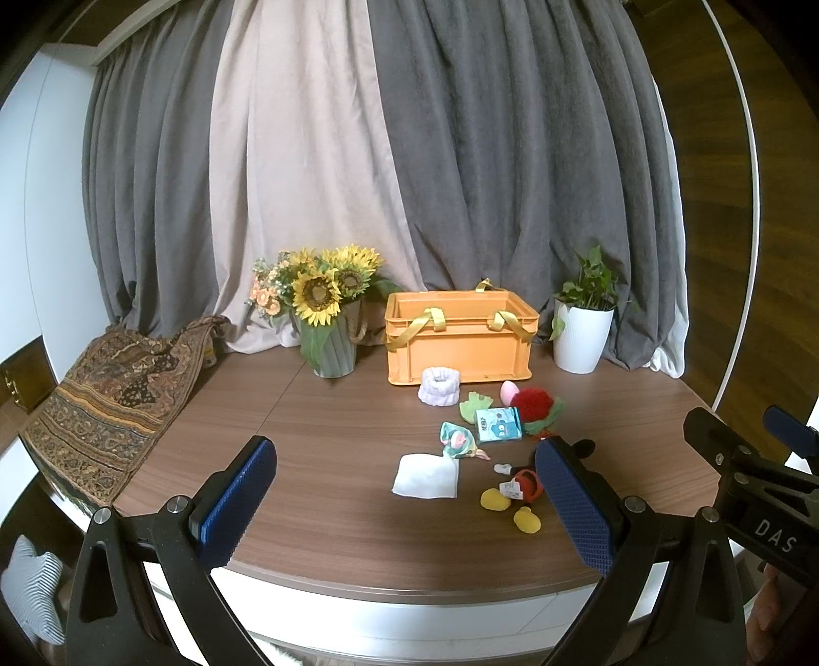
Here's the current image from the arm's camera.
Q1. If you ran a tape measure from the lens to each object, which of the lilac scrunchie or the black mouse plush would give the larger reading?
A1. the lilac scrunchie

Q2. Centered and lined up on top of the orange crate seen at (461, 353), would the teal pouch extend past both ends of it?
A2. no

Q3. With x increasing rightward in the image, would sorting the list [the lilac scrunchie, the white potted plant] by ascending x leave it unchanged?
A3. yes

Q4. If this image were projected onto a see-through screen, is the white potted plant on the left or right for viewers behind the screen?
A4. left

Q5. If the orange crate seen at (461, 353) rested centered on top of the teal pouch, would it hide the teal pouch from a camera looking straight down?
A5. yes

